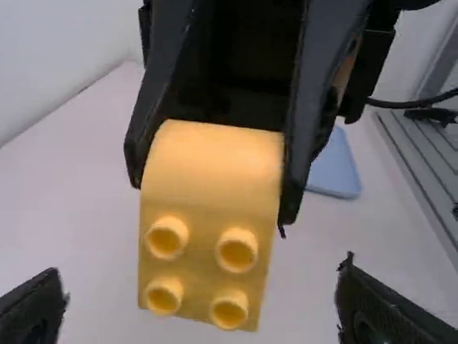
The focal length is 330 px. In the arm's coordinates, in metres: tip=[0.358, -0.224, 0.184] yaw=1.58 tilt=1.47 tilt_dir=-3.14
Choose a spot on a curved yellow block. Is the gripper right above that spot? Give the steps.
Curved yellow block: pixel (212, 172)
Going straight down, the gripper lands at: (199, 284)
Error right in the image: about 0.000 m
Error up in the image: about 0.001 m
Image right, in the arm's axes = (cos(yaw), sin(yaw)) = (cos(1.58), sin(1.58)) = (-0.009, 1.000)
Image up, in the arm's axes = (-sin(yaw), cos(yaw)) = (-1.000, -0.009)
Move = error right * image right + error up * image up = 0.000 * (-0.009, 1.000) + 0.001 * (-1.000, -0.009) = (-0.001, 0.000) m
Target = tip + move = (0.358, -0.224) + (-0.001, 0.000) = (0.357, -0.224) m
Length of the move = sqrt((-0.001)^2 + 0.000^2) = 0.001 m
Lined up (within 0.02 m)? 0.001 < 0.02, so yes
